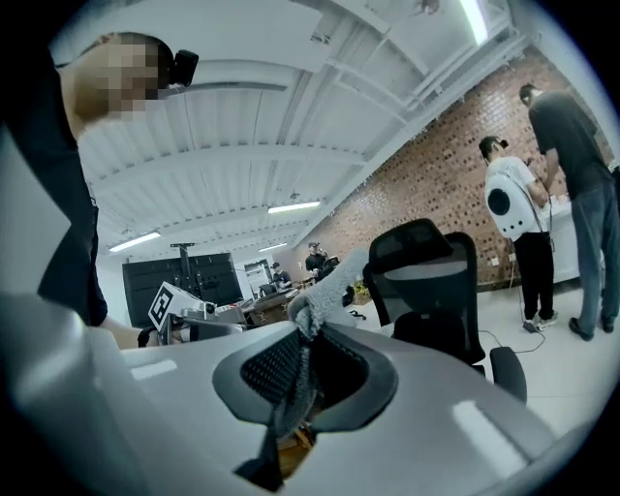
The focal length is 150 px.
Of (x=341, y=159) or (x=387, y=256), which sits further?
(x=341, y=159)

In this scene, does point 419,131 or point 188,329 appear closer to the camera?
point 188,329

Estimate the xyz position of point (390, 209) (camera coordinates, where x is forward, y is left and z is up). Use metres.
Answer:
(2.394, -1.426, 0.690)

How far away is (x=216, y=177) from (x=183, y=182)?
1.680ft

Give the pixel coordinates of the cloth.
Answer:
(328, 282)

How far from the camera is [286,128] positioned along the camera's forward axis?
1555mm

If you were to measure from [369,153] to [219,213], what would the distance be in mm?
3282

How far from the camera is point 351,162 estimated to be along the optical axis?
240.6cm

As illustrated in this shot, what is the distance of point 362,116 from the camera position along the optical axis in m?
1.62

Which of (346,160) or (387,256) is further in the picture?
(346,160)

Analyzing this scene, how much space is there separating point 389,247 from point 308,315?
60.0cm

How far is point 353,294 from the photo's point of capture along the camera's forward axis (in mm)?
2522

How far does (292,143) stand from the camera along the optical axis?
6.050ft

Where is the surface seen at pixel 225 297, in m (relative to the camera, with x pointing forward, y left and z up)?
(1.465, 0.963, -0.558)

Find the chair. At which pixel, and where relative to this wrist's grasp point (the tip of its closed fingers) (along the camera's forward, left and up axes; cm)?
(426, 281), offset (39.1, -47.5, -8.2)

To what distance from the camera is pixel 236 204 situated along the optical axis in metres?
2.80

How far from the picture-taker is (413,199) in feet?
6.53

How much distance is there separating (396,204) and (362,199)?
0.78m

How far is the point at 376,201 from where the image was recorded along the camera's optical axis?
8.559 ft
